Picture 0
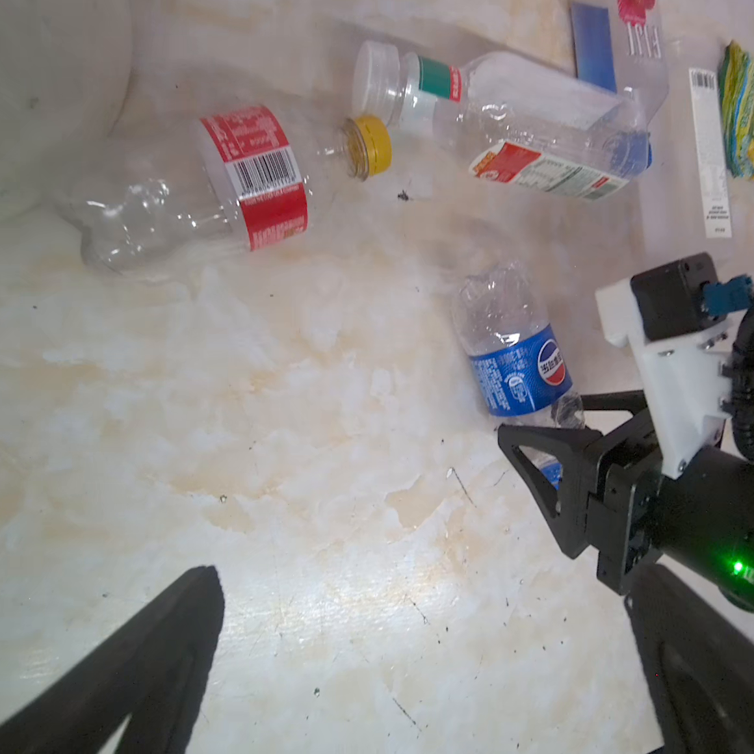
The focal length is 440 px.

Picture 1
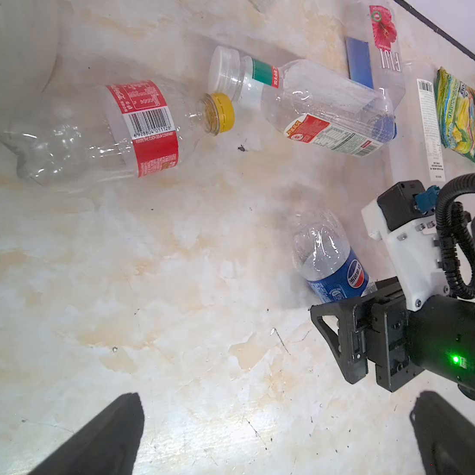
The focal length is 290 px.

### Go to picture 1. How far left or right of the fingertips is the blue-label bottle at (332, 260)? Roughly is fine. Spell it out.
right two inches

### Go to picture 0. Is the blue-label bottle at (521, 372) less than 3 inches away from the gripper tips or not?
no

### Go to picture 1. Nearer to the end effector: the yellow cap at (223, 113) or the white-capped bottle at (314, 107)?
the yellow cap

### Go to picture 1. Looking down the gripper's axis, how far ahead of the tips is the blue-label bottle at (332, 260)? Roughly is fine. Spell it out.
seven inches

